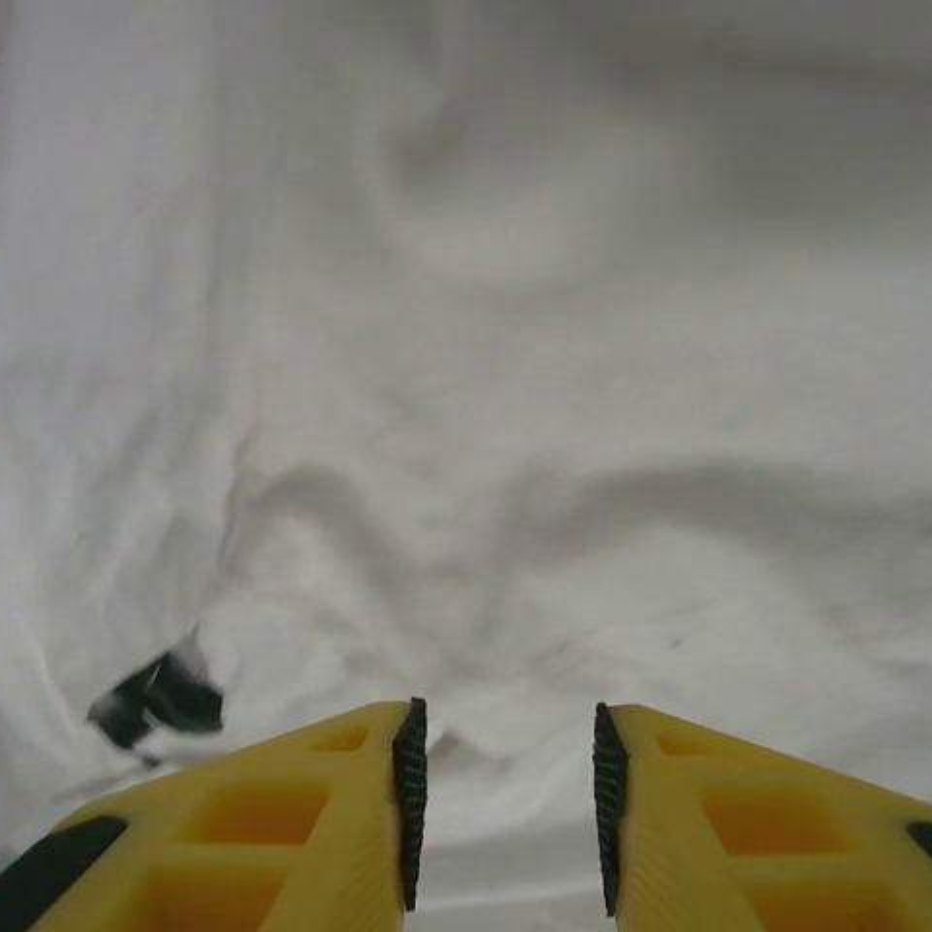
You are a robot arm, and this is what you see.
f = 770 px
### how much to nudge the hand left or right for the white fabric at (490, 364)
Estimate: 0.4 cm to the left.

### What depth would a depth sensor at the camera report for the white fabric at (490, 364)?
Its depth is about 15.2 cm.

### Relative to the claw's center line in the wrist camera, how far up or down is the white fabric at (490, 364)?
The white fabric at (490, 364) is 2.2 cm up.

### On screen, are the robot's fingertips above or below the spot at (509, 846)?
The robot's fingertips appear above the spot at (509, 846) in the image.

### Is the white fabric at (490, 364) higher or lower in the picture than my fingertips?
The white fabric at (490, 364) is higher in the picture.

